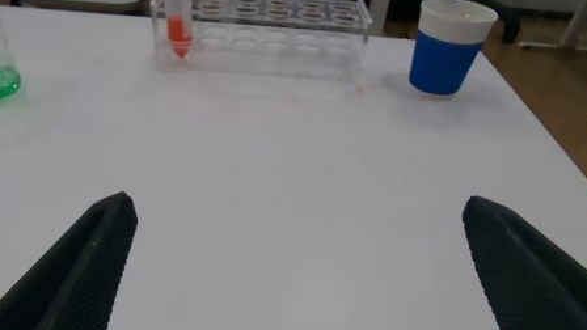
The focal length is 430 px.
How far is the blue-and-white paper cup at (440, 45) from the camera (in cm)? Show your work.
Physical size ~ 6.3 cm
Opposite edges: (417, 41), (477, 52)
Size in pixels = sqrt((477 - 417)**2 + (52 - 41)**2) = 61 px
Depth = focal length * physical size / size in pixels = 430 * 6.3 / 61 = 44.4 cm
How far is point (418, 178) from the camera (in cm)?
37.9
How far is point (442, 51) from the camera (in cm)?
44.4
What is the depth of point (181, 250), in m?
0.300
